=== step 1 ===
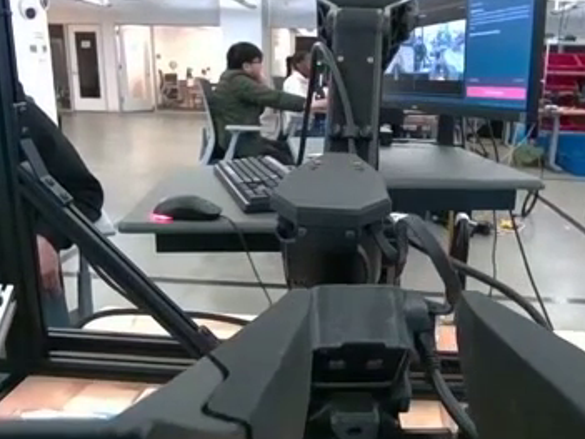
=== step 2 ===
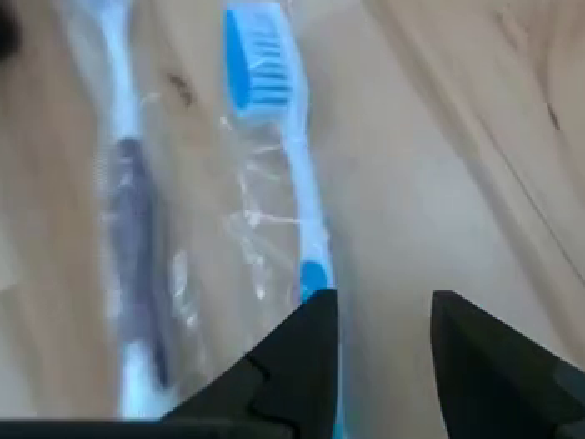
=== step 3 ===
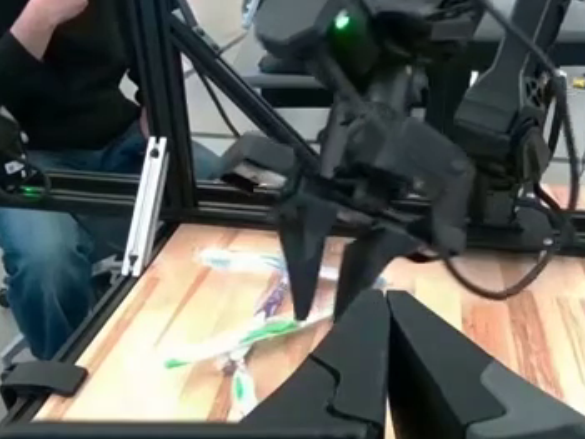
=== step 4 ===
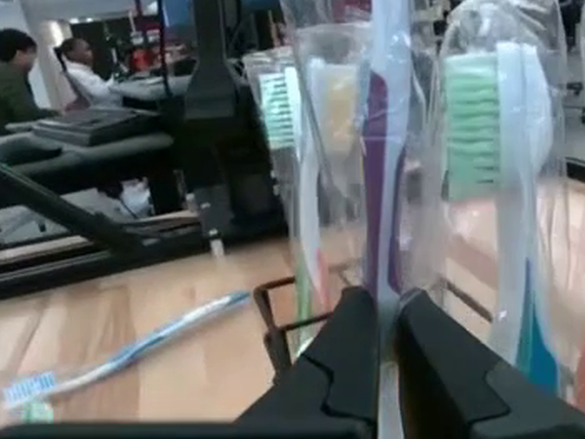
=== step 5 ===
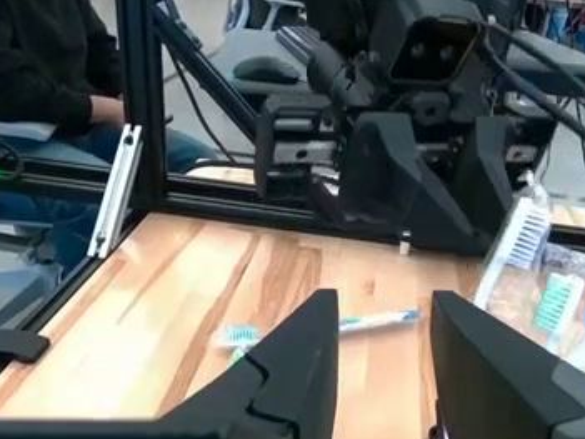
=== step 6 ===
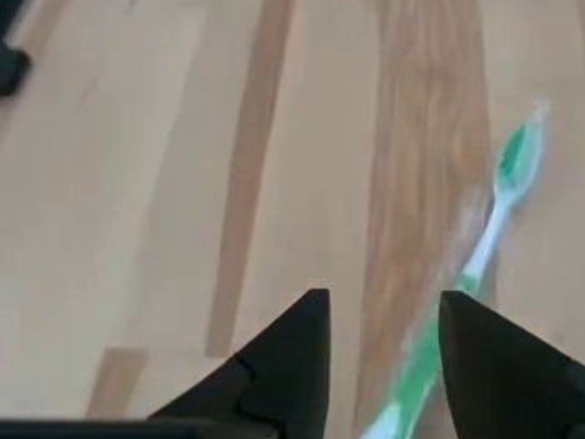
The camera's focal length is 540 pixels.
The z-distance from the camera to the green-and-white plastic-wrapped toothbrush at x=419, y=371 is 17.0 cm.
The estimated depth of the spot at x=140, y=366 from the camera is 18.6 cm.
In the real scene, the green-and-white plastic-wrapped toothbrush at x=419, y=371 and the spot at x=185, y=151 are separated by 12.8 cm, point to point.
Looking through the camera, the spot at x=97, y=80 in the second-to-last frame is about 145.2 cm away.
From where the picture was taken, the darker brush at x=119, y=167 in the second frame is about 13.5 cm away.
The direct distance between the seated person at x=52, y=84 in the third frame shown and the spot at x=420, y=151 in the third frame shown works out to 99.3 cm.
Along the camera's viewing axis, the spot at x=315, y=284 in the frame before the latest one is 54.6 cm out.
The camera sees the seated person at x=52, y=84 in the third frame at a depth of 112.0 cm.
